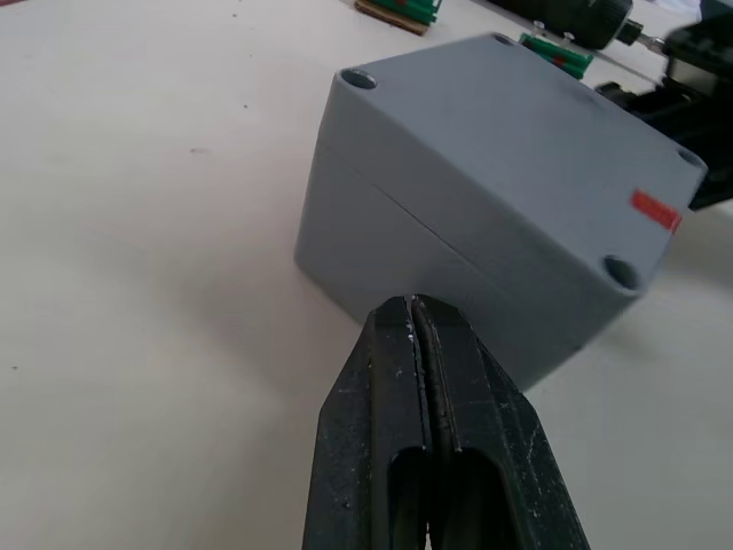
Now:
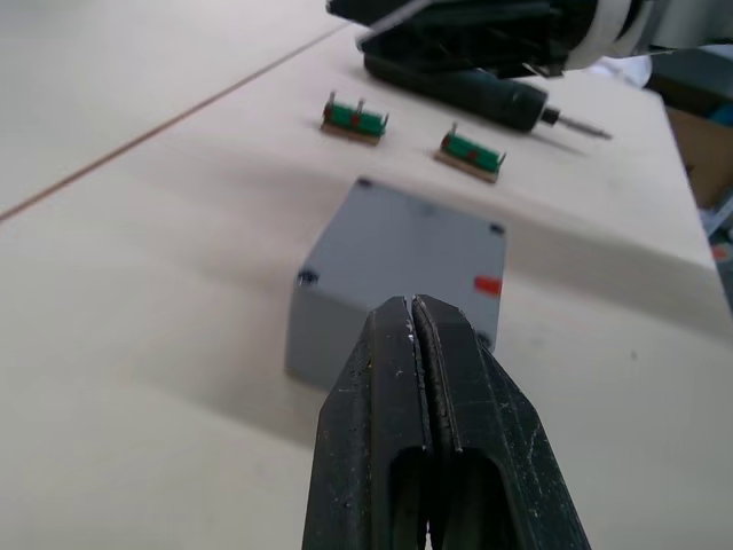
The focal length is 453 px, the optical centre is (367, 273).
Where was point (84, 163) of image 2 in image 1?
out of view
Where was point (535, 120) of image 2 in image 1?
[612, 34]
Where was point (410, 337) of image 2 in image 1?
on the gripper
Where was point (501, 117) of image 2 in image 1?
[569, 27]
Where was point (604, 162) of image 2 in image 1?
hidden
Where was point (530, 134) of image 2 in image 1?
[600, 53]
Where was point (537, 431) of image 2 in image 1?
on the gripper
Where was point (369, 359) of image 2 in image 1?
on the gripper
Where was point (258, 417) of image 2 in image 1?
[267, 358]
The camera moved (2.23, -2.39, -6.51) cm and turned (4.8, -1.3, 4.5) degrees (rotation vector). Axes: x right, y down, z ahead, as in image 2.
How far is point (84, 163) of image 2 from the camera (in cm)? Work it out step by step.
In image 1: out of view, so can't triangulate
Estimated depth ≈ 24.8 cm
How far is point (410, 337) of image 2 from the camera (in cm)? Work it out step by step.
In image 1: it moves with the camera, so can't triangulate
Estimated depth ≈ 7.5 cm
